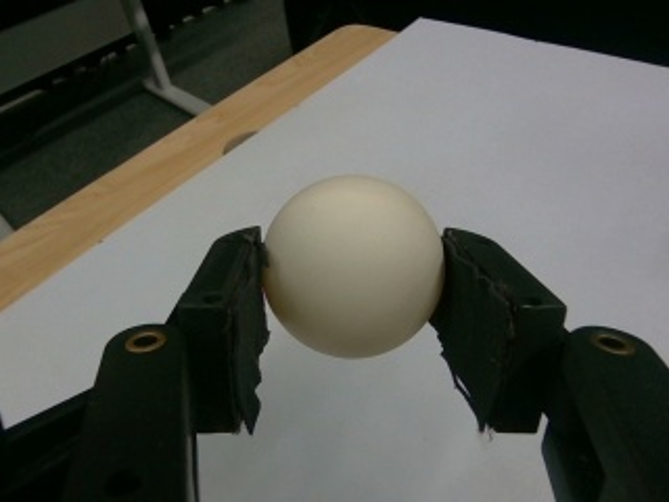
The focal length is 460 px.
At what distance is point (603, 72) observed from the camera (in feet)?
1.274

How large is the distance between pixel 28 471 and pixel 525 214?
0.286 m

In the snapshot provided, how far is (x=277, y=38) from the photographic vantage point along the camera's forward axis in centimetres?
196.4

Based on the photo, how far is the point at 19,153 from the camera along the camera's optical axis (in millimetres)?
1537

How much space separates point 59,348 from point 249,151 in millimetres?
194

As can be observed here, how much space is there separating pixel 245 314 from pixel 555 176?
0.946 ft

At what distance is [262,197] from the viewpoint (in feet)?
1.049

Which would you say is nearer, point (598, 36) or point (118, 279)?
point (118, 279)

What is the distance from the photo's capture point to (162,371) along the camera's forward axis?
63mm

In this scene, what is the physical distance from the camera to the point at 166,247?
29.5 centimetres

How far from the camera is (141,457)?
0.050m

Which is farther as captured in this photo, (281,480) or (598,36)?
(598,36)

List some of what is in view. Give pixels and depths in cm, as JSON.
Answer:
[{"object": "cream ball", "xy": [354, 264], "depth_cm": 7.6}]

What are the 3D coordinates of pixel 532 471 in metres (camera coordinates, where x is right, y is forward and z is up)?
(0.082, 0.193, -0.092)

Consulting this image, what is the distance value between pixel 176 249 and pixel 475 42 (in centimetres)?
34.4

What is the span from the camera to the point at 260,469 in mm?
199

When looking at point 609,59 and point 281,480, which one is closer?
point 281,480

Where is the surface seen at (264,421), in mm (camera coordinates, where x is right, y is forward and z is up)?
(-33, 213, -81)
